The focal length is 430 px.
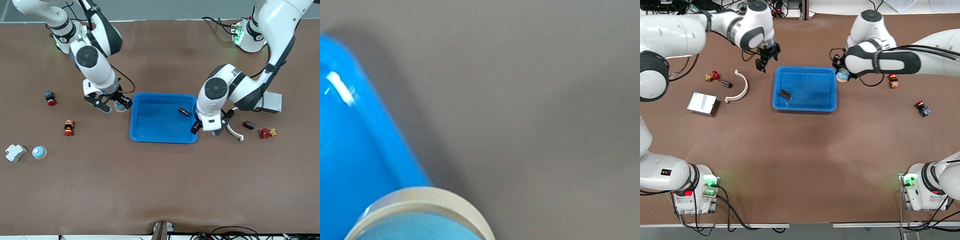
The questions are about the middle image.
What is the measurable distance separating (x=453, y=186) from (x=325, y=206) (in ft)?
0.32

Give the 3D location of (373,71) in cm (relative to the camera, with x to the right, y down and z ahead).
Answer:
(-7.5, -3.4, 29.5)

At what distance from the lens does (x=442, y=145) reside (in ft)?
0.99

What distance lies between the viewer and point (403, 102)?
298 millimetres

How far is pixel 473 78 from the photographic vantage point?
29.5cm

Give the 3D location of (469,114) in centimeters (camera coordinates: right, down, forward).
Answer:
(-0.8, -0.4, 29.9)

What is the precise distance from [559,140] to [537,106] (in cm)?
2.9

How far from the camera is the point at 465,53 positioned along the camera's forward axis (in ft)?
0.96

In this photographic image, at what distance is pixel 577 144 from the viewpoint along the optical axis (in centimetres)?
30.1

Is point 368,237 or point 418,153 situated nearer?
point 368,237

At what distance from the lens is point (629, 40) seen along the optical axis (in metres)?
0.29

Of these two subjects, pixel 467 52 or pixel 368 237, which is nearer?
pixel 368 237

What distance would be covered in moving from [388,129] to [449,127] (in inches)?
1.94

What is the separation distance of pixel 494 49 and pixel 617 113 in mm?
95

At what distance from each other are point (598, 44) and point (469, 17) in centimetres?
8.8

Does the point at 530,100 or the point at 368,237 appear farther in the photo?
the point at 530,100

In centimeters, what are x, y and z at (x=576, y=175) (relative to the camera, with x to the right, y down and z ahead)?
(6.8, 4.0, 30.5)

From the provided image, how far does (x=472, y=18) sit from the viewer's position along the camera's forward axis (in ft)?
0.95

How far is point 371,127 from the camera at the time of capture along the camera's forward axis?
26.8 cm

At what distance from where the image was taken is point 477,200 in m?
0.31

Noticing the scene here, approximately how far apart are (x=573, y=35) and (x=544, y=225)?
0.14m
